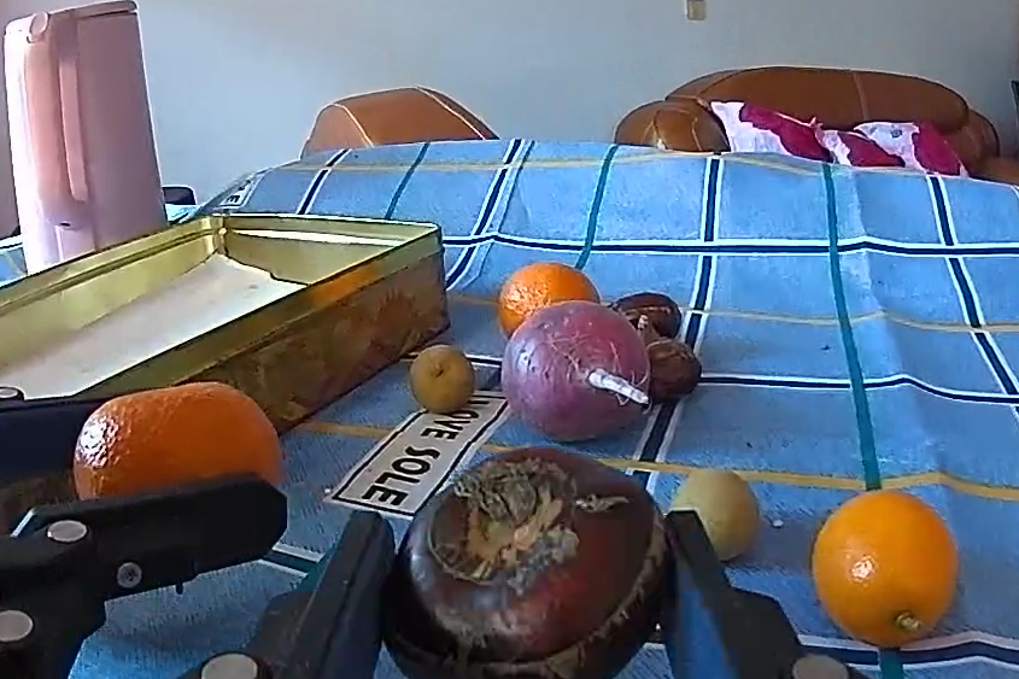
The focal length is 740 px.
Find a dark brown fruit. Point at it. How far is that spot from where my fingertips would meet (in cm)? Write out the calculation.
Where the fingertips would meet: pixel (524, 544), depth ≈ 12.9 cm
Dark brown fruit: pixel (528, 572), depth ≈ 9.8 cm
Forward = object depth - fingertip depth = 9.8 - 12.9 = -3.1 cm
Right of the fingertips ≈ 0.0 cm
Down from the fingertips ≈ -0.5 cm
Straight-line distance = sqrt(forward^2 + right^2 + down^2) = sqrt((-3.1)^2 + 0.0^2 + (-0.5)^2) = 3.1 cm
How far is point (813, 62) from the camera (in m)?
3.055
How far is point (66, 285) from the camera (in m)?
0.378
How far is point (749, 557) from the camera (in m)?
0.198
